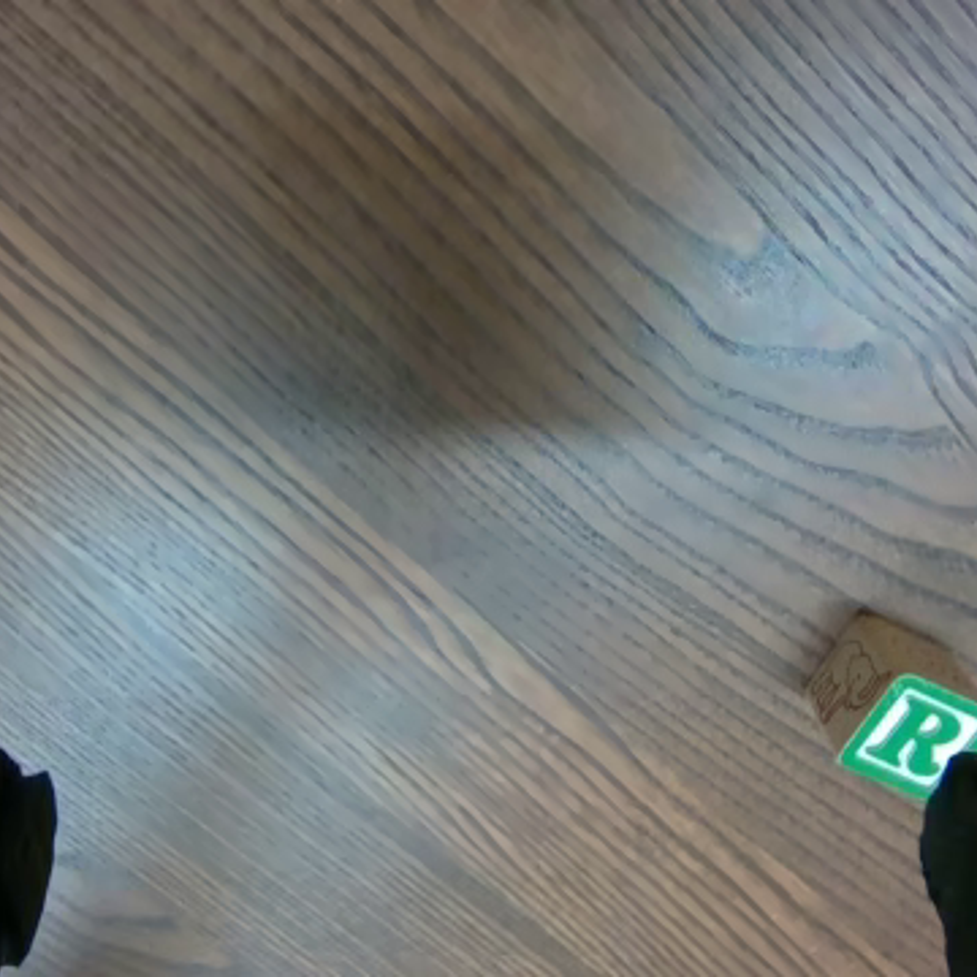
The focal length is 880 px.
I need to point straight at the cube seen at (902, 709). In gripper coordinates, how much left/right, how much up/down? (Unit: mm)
Right: 109 mm / down: 70 mm
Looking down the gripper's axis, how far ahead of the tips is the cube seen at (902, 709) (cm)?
9.8 cm
